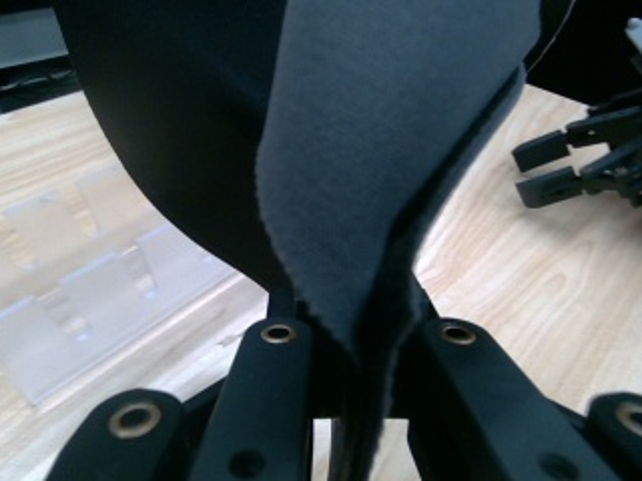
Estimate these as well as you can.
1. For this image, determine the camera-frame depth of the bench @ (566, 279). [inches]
11.9in
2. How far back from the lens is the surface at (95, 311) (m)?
0.205m
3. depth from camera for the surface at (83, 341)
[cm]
21.0cm
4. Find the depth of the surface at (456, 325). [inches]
3.1in
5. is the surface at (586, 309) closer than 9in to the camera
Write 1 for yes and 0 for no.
0
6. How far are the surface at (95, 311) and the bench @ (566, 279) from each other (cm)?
29.4cm
